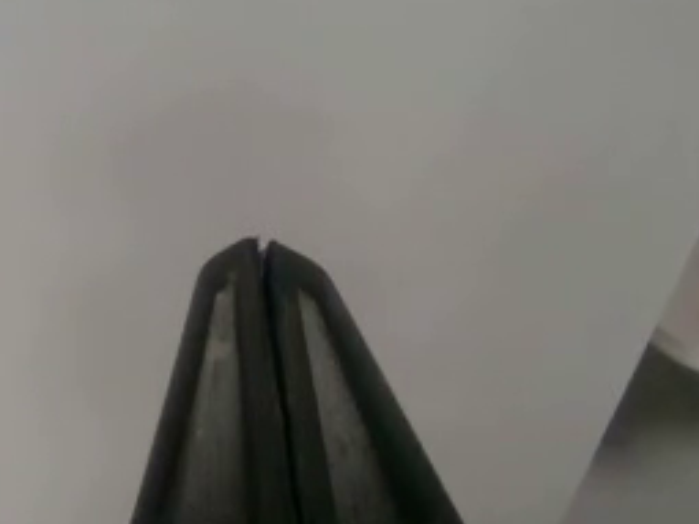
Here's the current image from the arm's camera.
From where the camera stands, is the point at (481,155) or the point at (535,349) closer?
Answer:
The point at (481,155).
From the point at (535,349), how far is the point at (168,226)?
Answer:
0.141 m.
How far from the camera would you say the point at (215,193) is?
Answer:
0.212 m.
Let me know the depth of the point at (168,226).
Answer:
0.212 m.
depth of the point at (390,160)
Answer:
0.231 m.
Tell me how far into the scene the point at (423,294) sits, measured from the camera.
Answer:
0.265 m.
